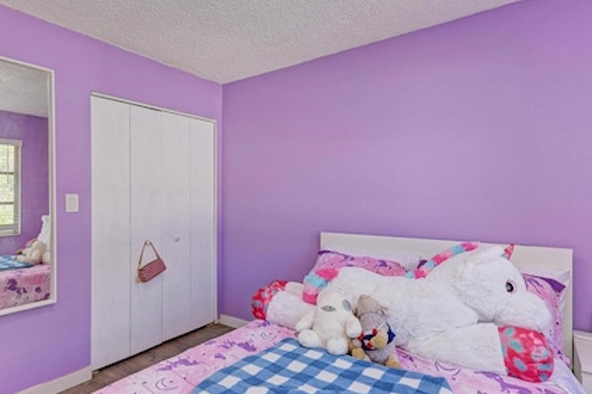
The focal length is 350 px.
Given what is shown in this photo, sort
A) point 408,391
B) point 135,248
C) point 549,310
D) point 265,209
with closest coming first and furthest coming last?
point 408,391, point 549,310, point 135,248, point 265,209

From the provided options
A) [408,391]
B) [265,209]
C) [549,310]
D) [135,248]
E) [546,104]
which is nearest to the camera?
[408,391]

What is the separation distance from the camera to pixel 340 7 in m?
2.08

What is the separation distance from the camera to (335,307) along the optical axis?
1769 millimetres

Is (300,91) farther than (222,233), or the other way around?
(222,233)

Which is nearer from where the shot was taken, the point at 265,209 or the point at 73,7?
the point at 73,7

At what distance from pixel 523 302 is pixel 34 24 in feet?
10.1

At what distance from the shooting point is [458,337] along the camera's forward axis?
162cm

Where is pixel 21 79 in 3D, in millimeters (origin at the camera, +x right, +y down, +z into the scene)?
(-1674, -719, 2054)

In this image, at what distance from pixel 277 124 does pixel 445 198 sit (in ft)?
4.96

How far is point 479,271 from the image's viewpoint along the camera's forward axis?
1684mm

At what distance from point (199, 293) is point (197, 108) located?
1.72 metres

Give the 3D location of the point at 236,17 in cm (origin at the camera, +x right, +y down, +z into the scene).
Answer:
(-37, -111, 216)

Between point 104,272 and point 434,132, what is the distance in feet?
8.16

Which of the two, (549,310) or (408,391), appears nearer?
(408,391)

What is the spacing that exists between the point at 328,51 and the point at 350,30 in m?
0.36

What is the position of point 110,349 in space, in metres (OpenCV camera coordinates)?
(-1.37, 1.12, 2.53)

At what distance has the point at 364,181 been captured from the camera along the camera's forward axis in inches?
104

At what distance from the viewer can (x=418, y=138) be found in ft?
7.93

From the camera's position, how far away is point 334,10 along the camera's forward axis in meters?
2.11

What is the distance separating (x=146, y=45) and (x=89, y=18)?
0.45 meters

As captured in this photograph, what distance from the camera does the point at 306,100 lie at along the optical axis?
293 centimetres

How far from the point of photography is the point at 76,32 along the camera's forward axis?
230 centimetres
